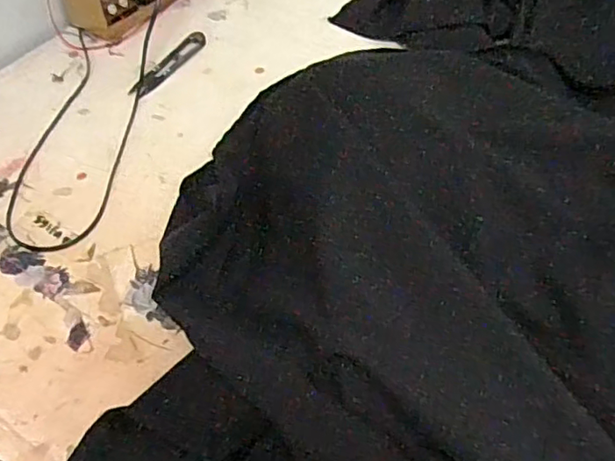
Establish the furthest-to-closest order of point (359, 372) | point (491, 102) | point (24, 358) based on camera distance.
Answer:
point (491, 102) > point (24, 358) > point (359, 372)

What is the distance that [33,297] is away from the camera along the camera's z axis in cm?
46.1

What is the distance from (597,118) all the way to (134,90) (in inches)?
17.01

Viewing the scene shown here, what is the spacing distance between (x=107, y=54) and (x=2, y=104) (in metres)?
0.126

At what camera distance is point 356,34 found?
2.143 ft

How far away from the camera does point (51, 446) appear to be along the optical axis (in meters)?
0.388

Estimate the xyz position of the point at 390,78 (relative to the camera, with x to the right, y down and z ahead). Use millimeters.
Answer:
(70, -130, 503)

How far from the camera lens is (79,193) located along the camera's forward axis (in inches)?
20.63

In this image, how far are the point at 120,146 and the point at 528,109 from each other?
36.5 cm

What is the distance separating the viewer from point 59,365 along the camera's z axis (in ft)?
1.400

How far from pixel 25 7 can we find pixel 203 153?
29.9cm

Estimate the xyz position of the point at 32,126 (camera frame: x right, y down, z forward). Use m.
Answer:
(-0.273, -0.103, 0.574)

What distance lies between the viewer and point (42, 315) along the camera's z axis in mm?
451

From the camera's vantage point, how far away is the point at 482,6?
629 millimetres

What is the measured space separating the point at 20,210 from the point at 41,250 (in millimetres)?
54

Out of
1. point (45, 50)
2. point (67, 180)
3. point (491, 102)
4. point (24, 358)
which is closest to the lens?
point (24, 358)

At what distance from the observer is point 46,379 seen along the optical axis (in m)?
0.420

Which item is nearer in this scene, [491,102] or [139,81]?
[491,102]

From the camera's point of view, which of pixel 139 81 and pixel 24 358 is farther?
pixel 139 81

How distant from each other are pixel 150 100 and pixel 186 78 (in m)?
0.049

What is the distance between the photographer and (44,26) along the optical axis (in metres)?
0.669

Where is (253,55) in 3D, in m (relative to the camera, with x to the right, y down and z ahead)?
(-0.059, -0.193, 0.643)
